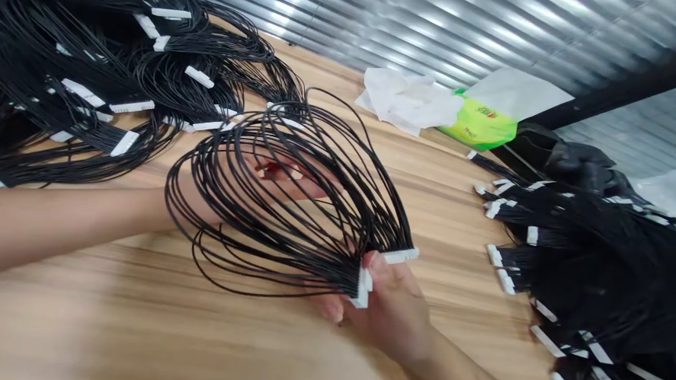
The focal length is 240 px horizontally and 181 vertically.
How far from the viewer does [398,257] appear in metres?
0.162

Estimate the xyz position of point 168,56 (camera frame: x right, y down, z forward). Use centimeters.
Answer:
(-15.4, -16.1, 17.3)

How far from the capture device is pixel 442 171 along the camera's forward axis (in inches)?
15.92

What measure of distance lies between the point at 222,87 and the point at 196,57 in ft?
0.163

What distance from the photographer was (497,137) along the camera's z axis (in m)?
0.458

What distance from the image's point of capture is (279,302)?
0.203 m

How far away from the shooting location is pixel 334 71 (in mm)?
384

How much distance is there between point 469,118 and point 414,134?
0.117m

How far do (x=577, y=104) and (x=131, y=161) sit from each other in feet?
2.483

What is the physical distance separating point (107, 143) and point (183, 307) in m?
0.178

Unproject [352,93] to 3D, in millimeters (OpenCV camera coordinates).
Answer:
(25, -212, 383)

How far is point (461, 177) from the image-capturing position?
0.421 m

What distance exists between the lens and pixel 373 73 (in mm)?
362

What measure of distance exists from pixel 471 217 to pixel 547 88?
0.280 meters

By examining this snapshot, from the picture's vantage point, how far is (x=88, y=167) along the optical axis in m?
0.159

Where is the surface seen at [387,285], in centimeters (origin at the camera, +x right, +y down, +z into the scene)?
(2.4, 6.7, 15.1)

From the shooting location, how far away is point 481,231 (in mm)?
384

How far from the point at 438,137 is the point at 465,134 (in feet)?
0.140
